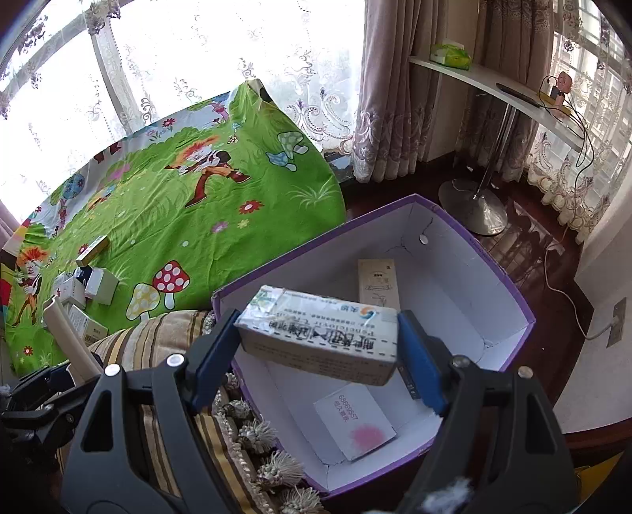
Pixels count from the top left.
The depth of point (464, 98) is 1020 millimeters.
Taking depth into account, the open purple storage box at (510, 285) and the white card at (354, 423) are 248 millimeters apart.
Between point (288, 292) and the wall shelf at (494, 87), the nearer to the camera turns out to be point (288, 292).
From the viewpoint of this photo, the white card at (354, 423) is 223 millimeters away.
The real-world distance between the wall shelf at (494, 87) and the beige carton at (377, 281) is approximately 761 millimeters.
Between the white medicine box at (320, 334) and point (412, 424), the one more in the foreground is the white medicine box at (320, 334).
The camera is separated from the open purple storage box at (510, 285) by 227 millimeters.
